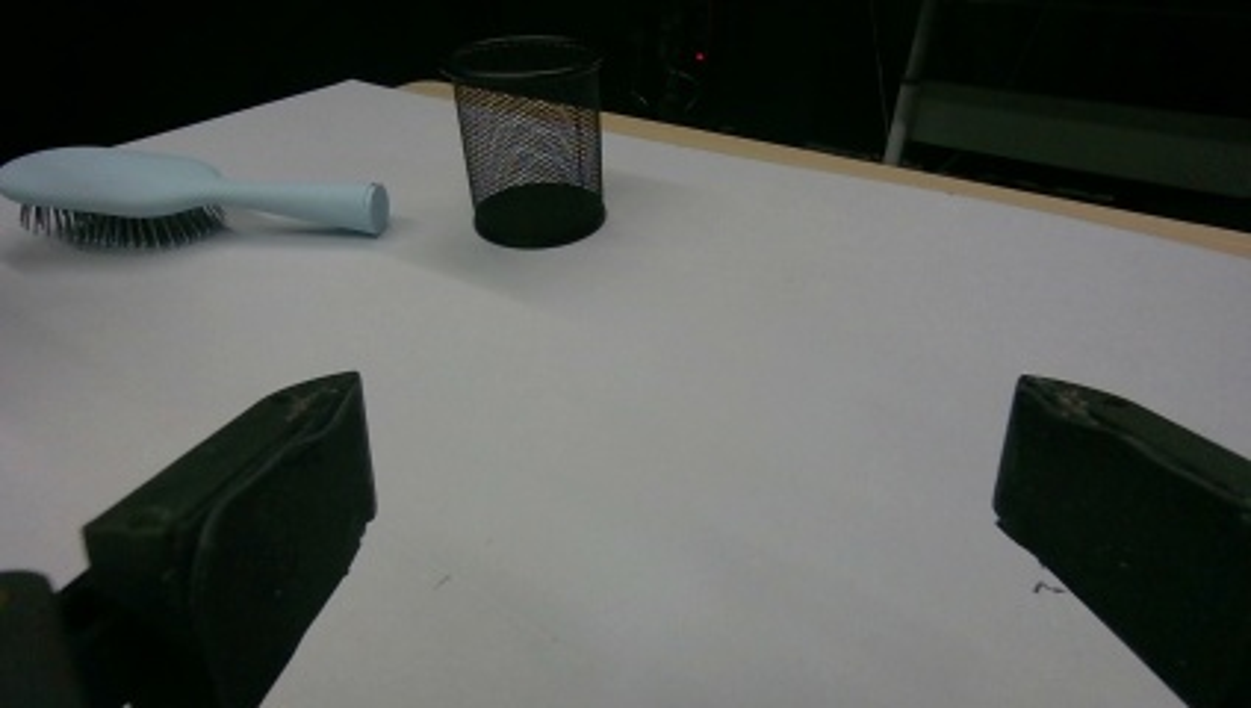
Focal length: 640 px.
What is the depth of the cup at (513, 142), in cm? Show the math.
Actual span ≈ 7.5 cm
Opposite edges: (465, 145), (601, 137)
Apparent span = √((601 − 465)² + (145 − 137)²) = 136 px
Depth = focal length × actual span / apparent span = 640 × 7.5 / 136 = 35.3 cm
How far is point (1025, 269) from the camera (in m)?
0.35
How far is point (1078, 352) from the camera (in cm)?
28.9
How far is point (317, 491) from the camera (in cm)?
6.8
